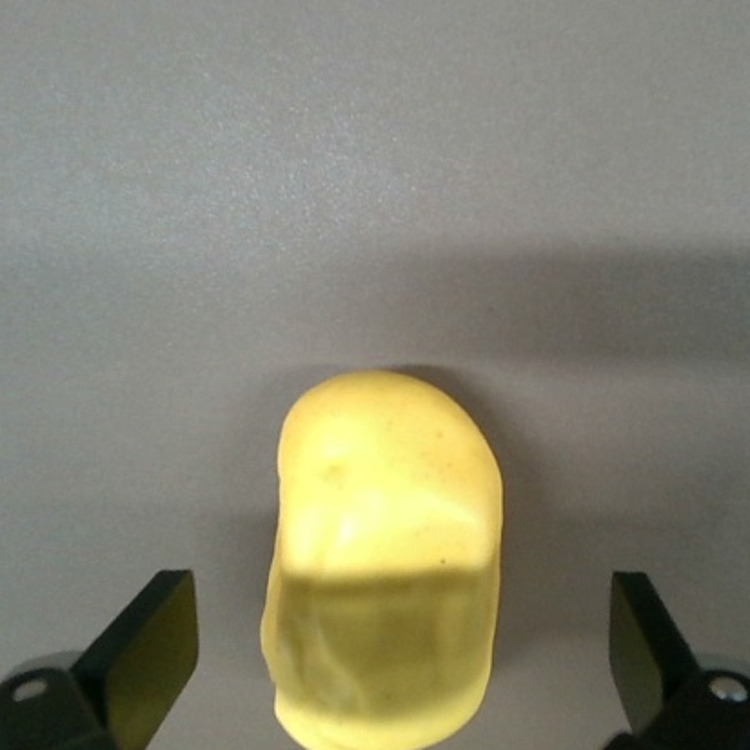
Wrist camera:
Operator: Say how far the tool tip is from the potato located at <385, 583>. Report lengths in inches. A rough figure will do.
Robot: 1 inch.
